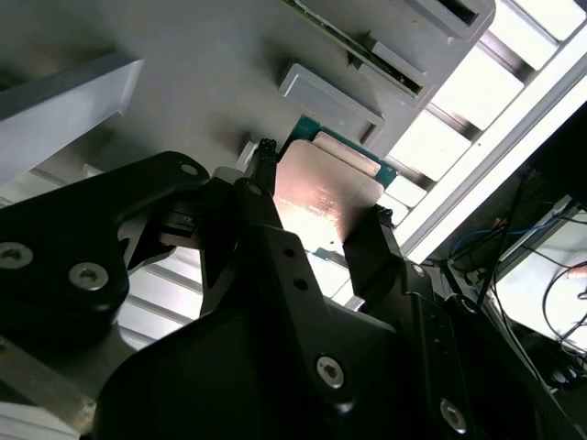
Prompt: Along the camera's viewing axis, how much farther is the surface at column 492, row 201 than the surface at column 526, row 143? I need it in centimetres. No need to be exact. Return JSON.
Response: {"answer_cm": 99}

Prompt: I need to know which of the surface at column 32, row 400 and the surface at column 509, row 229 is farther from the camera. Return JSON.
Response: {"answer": "surface at column 509, row 229"}

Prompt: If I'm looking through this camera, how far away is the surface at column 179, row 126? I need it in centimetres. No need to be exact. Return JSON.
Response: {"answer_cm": 21}

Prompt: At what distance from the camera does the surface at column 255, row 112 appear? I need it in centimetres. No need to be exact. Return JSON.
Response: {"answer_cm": 20}

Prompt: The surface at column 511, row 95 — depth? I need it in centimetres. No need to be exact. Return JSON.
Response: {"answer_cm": 20}

